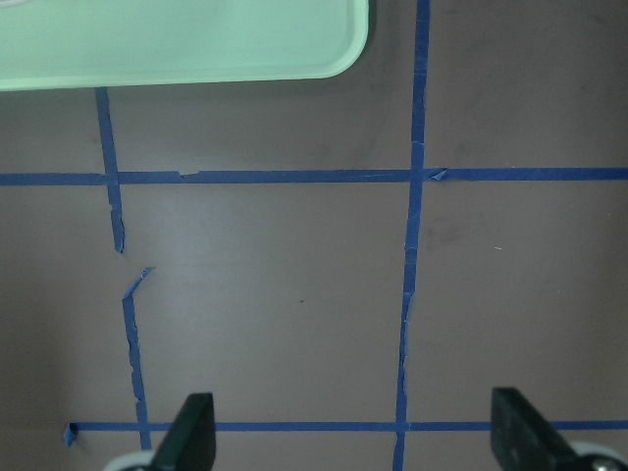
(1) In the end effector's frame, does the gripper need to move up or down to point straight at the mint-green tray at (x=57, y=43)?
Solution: The gripper should go up.
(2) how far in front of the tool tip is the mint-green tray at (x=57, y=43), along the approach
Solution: I'd say 19.4 centimeters.
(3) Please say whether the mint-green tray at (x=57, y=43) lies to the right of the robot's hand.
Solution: no
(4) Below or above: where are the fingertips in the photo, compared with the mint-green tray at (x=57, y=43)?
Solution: The fingertips appear below the mint-green tray at (x=57, y=43) in the photo.
